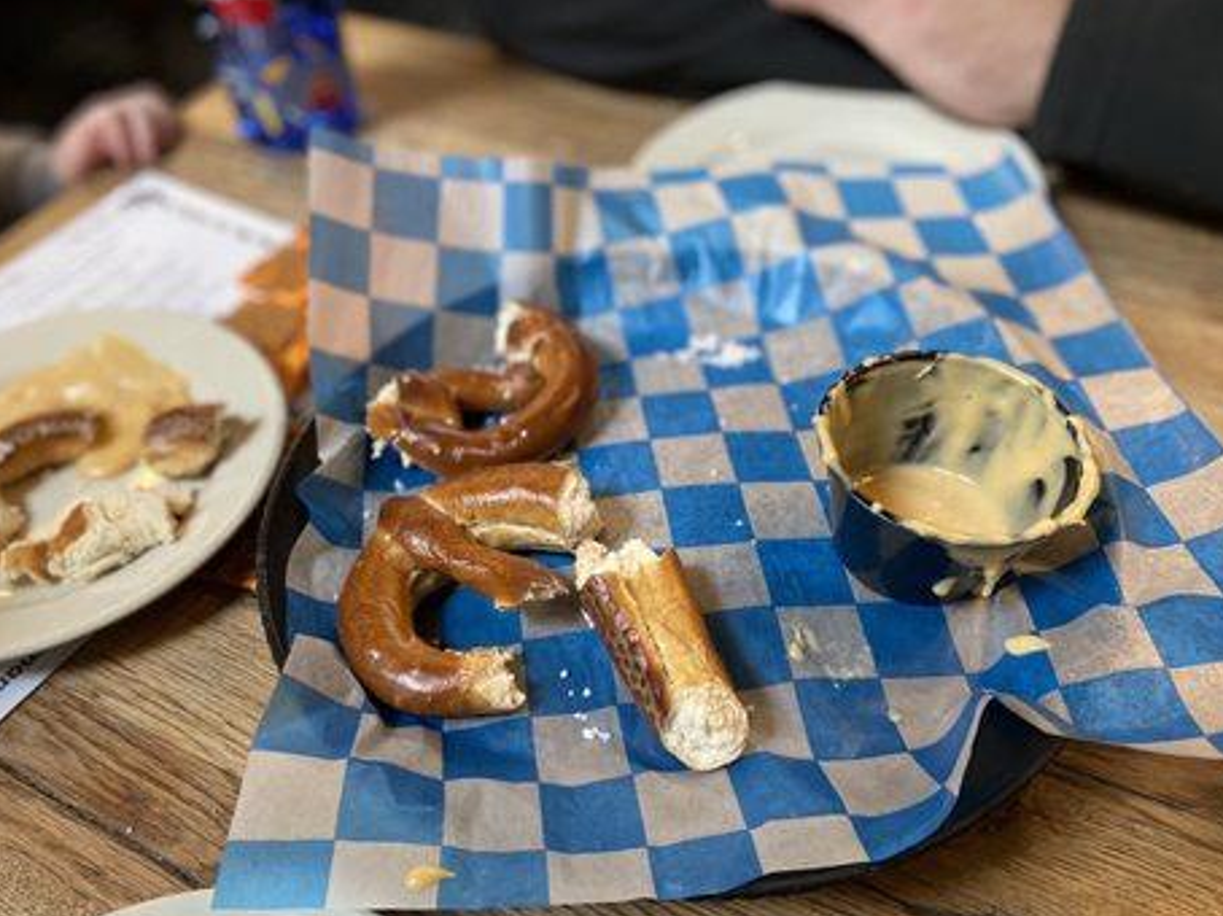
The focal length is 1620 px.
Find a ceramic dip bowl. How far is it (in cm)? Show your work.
Location: (952, 472)
Endpoints: (820, 443), (1089, 505)
Size in the image = √((1089 − 820)² + (505 − 443)²) = 276 px
Actual size ≈ 8.2 cm
Distance = focal length × actual size ÷ size in the image = 1620 × 8.2 ÷ 276 = 48.1 cm
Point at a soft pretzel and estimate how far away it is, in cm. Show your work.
Location: (464, 559)
Endpoints: (370, 693), (553, 464)
Size in the image = √((553 − 370)² + (693 − 464)²) = 293 px
Actual size ≈ 8.5 cm
Distance = focal length × actual size ÷ size in the image = 1620 × 8.5 ÷ 293 = 47.0 cm
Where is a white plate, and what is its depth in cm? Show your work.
Location: (828, 130)
Endpoints: (661, 130), (1027, 146)
Size in the image = √((1027 − 661)² + (146 − 130)²) = 366 px
Actual size ≈ 15.0 cm
Distance = focal length × actual size ÷ size in the image = 1620 × 15.0 ÷ 366 = 66.4 cm
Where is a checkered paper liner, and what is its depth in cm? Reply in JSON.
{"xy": [744, 532], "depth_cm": 49.2}
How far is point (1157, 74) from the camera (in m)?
0.587
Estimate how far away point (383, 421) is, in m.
0.510
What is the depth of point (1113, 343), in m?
0.536
